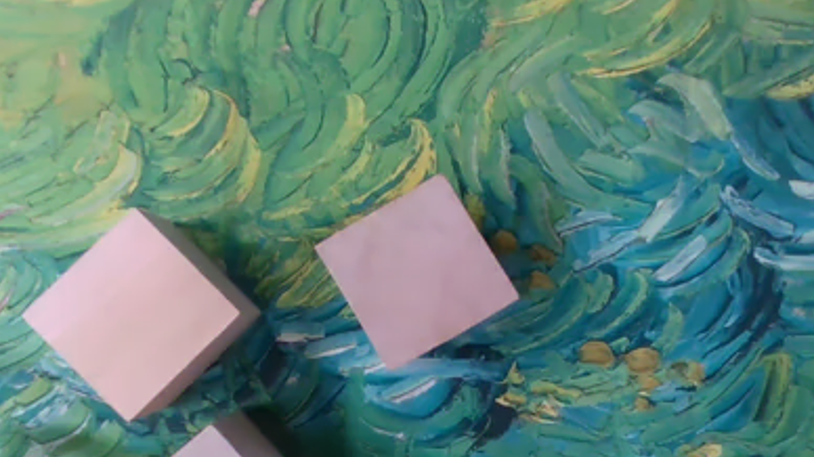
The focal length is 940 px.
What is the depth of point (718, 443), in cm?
42.6
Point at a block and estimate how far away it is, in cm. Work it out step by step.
Pixel: (412, 263)
Opposite edges: (353, 310), (480, 235)
Apparent size = √((480 − 353)² + (310 − 235)²) = 147 px
Physical size ≈ 5.6 cm
Depth = focal length × physical size / apparent size = 940 × 5.6 / 147 = 35.8 cm
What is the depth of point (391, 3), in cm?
42.3
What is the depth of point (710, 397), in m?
0.426
